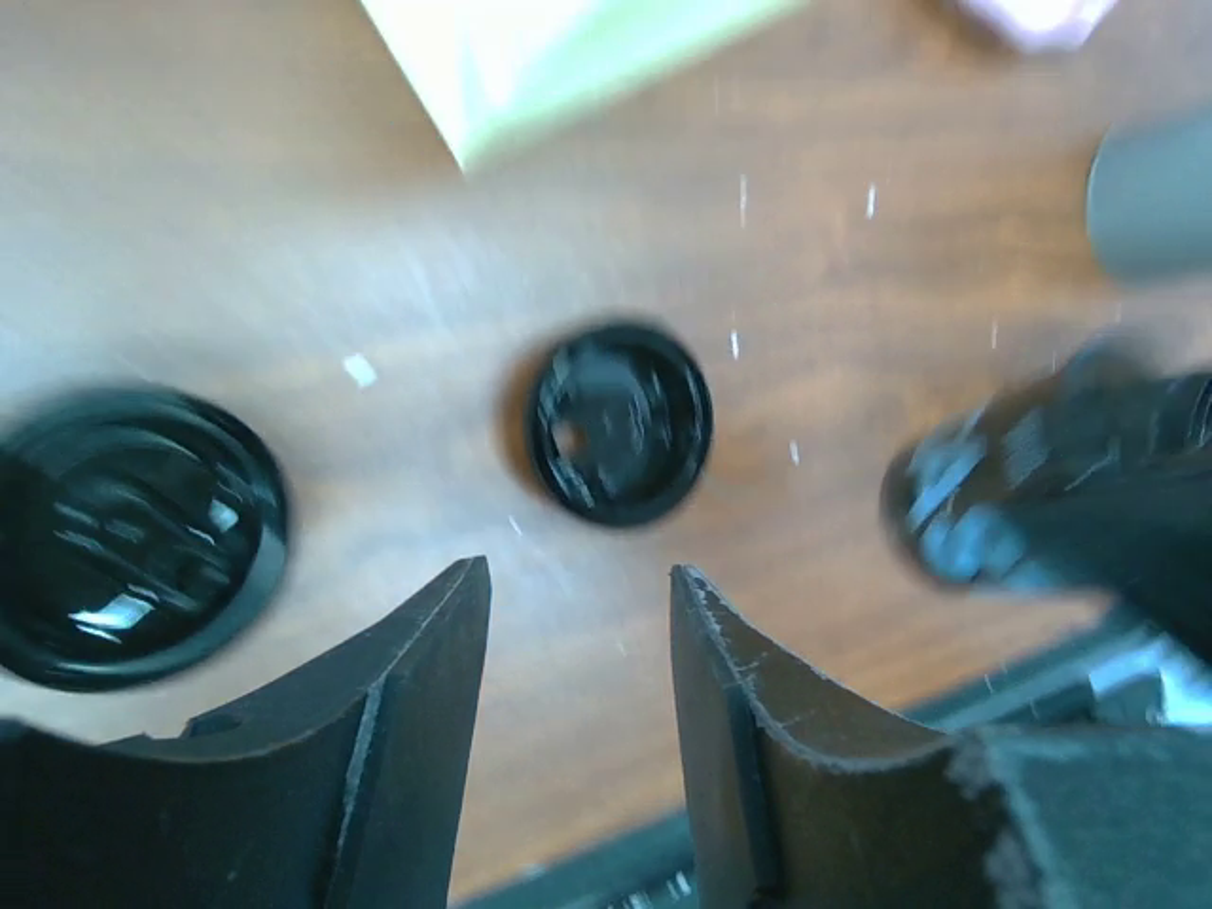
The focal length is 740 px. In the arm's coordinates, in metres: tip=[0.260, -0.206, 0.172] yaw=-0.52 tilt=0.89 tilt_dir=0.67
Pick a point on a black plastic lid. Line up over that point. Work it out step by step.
Black plastic lid: pixel (141, 497)
Spot straight below the gripper: (418, 508)
Gap right in the picture ≈ -0.091 m
Gap up in the picture ≈ 0.010 m
Picture right, in the arm's axes = (cos(yaw), sin(yaw)) = (cos(-0.52), sin(-0.52)) = (0.868, -0.497)
Picture up, in the arm's axes = (-sin(yaw), cos(yaw)) = (0.497, 0.868)
Move = gap right × picture right + gap up × picture up = -0.091 × (0.868, -0.497) + 0.010 × (0.497, 0.868) = (-0.074, 0.054) m
Goal = tip + move = (0.260, -0.206) + (-0.074, 0.054) = (0.186, -0.152) m
Distance to move = √((-0.074)² + 0.054²) = 0.092 m
Lined up already (within 0.02 m)? 0.092 ≥ 0.02, so no
